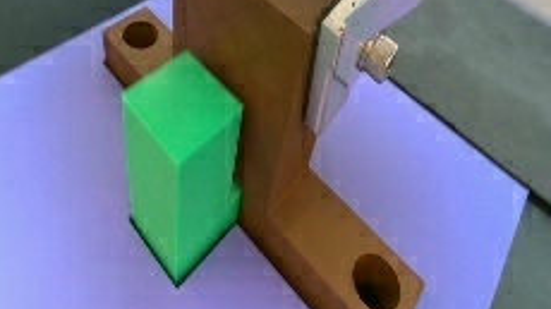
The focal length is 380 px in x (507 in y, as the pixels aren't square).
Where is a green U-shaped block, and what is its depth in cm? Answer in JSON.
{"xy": [180, 123], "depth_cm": 12.1}
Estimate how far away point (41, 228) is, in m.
0.152
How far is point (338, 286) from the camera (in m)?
0.140
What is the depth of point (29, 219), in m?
0.154
